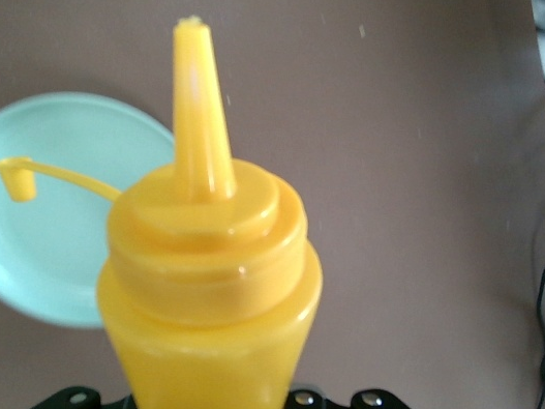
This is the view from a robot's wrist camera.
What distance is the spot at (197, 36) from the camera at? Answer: About 296 mm.
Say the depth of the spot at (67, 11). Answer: About 288 mm.
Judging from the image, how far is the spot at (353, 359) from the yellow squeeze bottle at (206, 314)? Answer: About 447 mm.
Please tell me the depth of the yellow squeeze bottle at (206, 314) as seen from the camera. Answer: About 65 mm.
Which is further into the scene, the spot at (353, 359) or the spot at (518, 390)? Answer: The spot at (518, 390).
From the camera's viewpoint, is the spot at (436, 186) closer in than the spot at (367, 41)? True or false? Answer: False.
